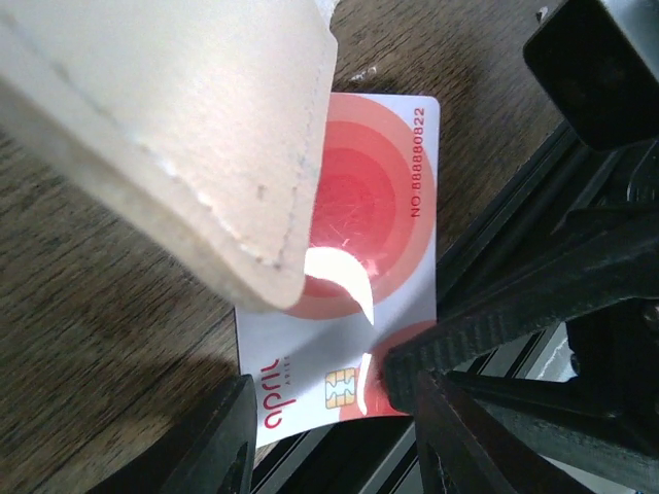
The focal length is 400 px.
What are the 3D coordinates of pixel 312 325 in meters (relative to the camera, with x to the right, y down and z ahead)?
(-0.005, 0.019, 0.104)

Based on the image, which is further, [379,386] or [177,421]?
[379,386]

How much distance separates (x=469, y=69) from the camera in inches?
4.92

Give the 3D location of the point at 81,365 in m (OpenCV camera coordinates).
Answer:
(-0.046, 0.021, 0.073)

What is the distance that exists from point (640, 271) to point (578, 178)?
0.133 metres

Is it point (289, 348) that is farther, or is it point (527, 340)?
point (527, 340)

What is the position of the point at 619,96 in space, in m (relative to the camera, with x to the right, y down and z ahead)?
(0.074, -0.040, 0.103)

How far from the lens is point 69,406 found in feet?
0.240

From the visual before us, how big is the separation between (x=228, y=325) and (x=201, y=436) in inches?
1.17

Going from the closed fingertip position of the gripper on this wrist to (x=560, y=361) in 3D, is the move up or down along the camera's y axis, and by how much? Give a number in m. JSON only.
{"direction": "down", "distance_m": 0.026}

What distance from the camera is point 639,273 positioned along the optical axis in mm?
84

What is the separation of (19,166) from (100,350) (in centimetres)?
3.5

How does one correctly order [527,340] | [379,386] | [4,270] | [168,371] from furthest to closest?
[527,340] → [379,386] → [168,371] → [4,270]

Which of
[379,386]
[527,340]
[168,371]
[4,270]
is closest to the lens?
[4,270]

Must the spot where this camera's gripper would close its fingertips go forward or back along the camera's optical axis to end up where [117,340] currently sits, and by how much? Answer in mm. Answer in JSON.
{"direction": "back", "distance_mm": 19}

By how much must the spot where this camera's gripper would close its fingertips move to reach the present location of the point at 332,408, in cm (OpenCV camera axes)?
(-0.1, 0.9, 1.6)

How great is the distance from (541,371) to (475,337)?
0.434 feet

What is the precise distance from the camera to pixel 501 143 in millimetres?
146

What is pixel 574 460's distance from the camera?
93 mm

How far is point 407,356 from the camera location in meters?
0.105

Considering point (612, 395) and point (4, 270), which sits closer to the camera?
point (4, 270)

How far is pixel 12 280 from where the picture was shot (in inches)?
2.51

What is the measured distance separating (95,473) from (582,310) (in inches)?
4.25

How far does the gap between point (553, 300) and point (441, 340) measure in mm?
28

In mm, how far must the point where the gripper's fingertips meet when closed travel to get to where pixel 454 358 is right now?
32

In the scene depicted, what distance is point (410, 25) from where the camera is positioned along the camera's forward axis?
0.346 ft

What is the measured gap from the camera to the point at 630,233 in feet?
0.295
